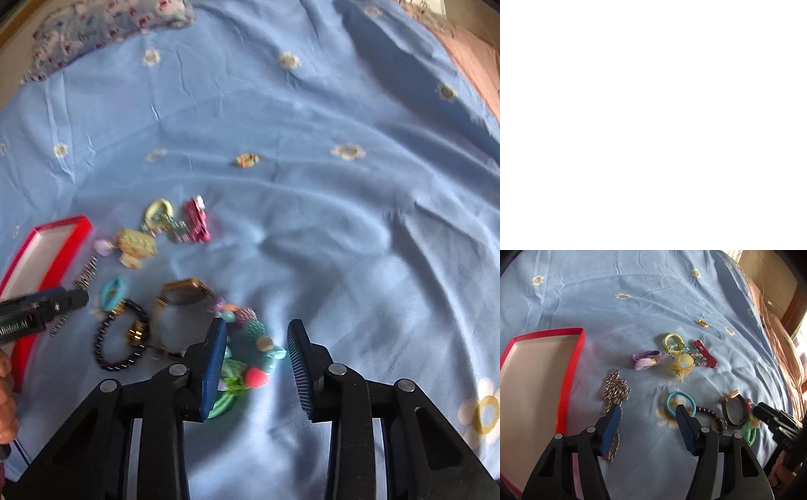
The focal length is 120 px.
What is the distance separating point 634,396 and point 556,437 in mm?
103

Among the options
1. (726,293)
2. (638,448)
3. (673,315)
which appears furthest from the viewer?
(726,293)

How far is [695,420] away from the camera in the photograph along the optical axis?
0.281ft

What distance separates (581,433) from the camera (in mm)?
68

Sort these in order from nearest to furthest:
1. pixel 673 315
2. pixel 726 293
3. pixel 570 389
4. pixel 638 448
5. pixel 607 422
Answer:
pixel 607 422 → pixel 638 448 → pixel 570 389 → pixel 673 315 → pixel 726 293

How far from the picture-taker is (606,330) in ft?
0.636

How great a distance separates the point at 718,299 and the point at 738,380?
40.6 centimetres

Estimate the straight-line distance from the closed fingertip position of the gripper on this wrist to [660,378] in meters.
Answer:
0.049

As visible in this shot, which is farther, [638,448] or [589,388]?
[589,388]

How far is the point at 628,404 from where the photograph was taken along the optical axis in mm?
140

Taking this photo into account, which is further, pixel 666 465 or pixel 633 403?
pixel 633 403

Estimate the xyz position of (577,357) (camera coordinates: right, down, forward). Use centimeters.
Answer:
(-10.6, -2.9, 15.4)

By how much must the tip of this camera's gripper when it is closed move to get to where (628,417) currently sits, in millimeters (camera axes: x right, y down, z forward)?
(-22, 14, 0)

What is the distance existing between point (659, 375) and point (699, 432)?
104mm

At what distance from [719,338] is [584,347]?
0.291m

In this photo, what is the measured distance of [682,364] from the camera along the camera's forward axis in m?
0.158

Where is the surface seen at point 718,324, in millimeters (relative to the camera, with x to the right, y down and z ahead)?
(221, -164, 298)

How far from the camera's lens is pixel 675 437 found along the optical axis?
0.404ft

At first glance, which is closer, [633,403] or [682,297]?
[633,403]

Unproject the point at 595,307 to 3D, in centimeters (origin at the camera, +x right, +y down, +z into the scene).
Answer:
(-12.2, -15.9, 22.3)

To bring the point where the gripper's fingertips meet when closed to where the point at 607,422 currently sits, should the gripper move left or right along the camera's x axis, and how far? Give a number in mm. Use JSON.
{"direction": "left", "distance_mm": 32}

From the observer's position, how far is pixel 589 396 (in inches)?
5.41

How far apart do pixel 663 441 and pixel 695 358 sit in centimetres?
14.3

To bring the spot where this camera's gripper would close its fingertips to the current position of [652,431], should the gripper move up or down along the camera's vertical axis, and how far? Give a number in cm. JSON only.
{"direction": "down", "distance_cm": 2.7}

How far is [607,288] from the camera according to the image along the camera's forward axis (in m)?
0.272

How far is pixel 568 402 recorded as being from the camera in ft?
0.404

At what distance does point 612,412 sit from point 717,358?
0.206m
